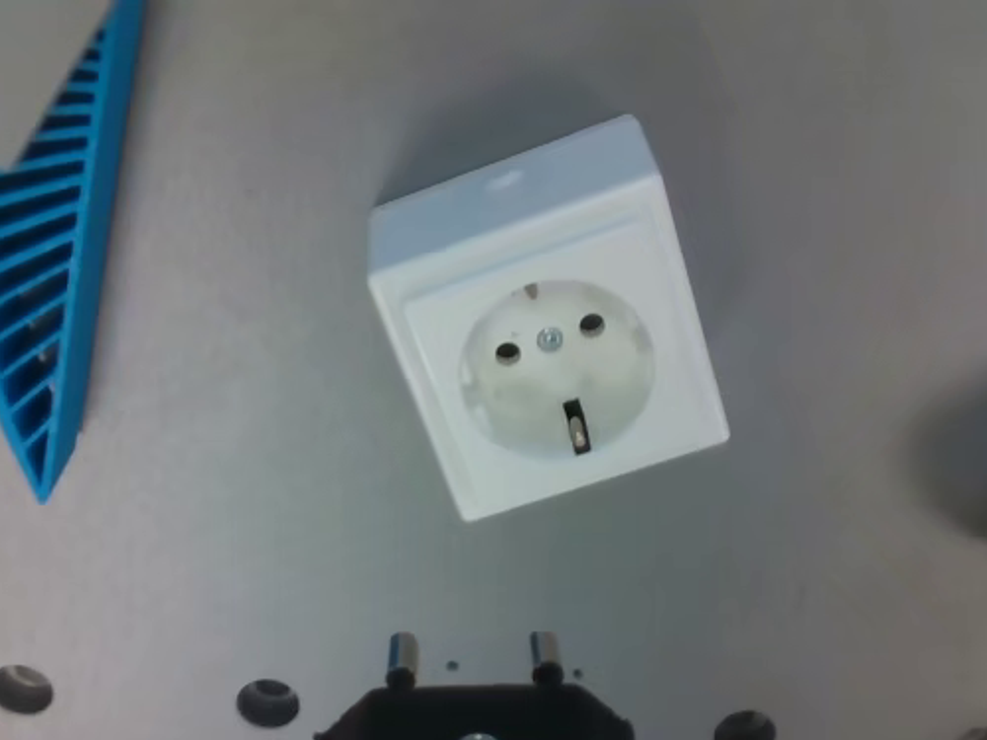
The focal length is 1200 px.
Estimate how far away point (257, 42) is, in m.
0.260
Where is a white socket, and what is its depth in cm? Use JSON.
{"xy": [531, 291], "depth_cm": 23.8}
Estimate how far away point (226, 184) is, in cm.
27.4
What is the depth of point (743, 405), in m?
0.302
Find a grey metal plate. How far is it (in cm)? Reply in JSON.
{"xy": [251, 521], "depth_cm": 31.6}
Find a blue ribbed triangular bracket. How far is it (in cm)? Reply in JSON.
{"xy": [22, 231], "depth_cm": 25.0}
